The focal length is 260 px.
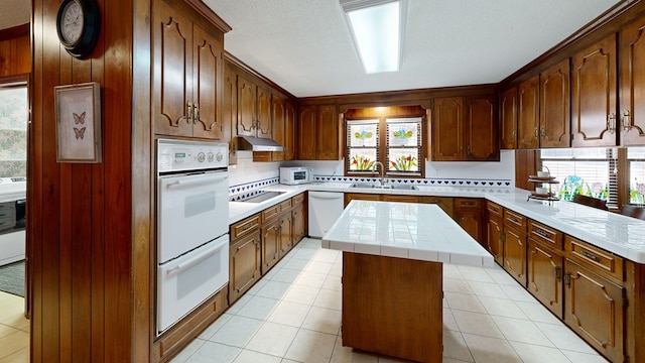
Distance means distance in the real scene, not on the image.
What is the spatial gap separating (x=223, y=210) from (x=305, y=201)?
228 cm

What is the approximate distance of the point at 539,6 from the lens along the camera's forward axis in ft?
6.04

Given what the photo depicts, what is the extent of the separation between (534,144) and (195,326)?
12.5ft

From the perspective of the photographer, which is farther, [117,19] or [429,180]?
[429,180]

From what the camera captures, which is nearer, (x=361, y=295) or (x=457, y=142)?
(x=361, y=295)

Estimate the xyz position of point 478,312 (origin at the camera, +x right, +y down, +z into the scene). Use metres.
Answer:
(1.39, 1.16, 2.35)

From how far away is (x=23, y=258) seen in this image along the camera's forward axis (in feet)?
11.4

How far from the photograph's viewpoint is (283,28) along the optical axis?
214 cm

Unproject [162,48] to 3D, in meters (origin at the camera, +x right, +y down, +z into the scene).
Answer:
(-0.96, -0.79, 1.58)

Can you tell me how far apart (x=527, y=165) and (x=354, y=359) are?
3.54 metres

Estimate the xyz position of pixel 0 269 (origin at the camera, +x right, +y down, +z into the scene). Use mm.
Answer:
(-3848, 1054, 3152)

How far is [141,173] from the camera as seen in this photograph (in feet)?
4.82

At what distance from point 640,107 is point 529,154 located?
1981 millimetres

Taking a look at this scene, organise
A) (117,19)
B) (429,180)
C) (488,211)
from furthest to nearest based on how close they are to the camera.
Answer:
(429,180) > (488,211) > (117,19)

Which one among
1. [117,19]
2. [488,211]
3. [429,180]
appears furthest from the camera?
[429,180]

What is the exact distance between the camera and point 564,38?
2.33m

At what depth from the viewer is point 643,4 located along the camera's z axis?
172 centimetres

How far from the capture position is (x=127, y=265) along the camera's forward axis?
1.43 meters

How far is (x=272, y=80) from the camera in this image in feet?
11.8

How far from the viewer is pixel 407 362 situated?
68.3 inches

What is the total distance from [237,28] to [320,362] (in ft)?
8.45

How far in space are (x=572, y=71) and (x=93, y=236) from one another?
3.93m

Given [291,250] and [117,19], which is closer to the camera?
[117,19]
